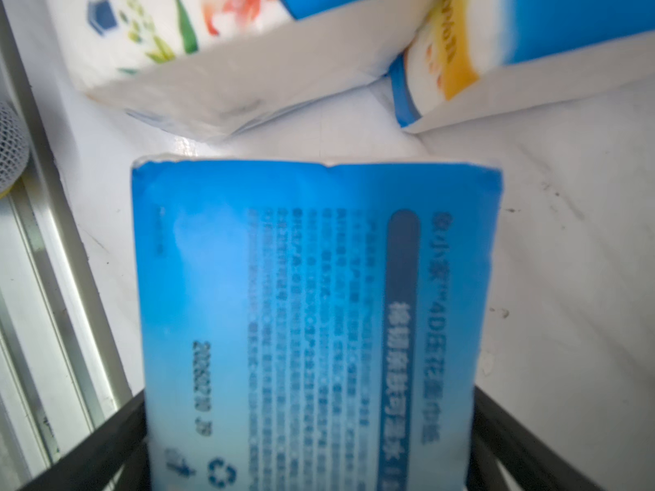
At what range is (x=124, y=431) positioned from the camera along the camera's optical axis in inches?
2.67

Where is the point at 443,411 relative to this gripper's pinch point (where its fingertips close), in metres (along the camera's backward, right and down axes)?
(0.031, 0.032, -0.012)

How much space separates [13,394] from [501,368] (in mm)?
249

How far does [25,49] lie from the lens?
0.363 ft

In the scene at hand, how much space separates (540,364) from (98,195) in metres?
0.23

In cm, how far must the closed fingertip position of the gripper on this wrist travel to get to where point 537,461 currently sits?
6.1

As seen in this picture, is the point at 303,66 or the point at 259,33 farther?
the point at 303,66

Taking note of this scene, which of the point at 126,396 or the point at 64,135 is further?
the point at 126,396

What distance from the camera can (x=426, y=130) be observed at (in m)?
0.13

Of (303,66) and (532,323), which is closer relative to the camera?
(303,66)

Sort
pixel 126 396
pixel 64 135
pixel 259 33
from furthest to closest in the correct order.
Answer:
pixel 126 396
pixel 64 135
pixel 259 33

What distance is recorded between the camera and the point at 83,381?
13.6 centimetres

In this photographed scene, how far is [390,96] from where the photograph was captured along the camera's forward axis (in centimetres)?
12.2

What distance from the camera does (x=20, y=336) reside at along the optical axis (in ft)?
0.43

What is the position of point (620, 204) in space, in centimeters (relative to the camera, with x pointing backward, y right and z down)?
(-13.7, 13.6, -1.8)

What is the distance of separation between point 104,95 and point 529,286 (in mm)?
178

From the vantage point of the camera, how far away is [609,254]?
0.14 meters

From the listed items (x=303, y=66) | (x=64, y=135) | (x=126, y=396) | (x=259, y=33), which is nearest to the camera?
(x=259, y=33)

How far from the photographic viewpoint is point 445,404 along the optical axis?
6.5cm

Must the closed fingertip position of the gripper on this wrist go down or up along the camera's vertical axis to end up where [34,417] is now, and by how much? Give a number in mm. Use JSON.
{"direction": "down", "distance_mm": 38}

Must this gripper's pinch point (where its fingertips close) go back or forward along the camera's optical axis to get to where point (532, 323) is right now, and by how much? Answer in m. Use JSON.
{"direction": "forward", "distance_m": 0.046}

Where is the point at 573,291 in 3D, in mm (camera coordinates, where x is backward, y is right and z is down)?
(-142, 118, 20)

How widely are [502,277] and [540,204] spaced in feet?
0.12

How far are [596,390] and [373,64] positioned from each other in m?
0.18

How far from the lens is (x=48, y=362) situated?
133mm

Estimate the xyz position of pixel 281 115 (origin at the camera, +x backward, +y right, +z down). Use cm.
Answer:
(-12.0, -2.1, -5.4)

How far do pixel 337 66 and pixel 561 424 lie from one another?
0.634 feet
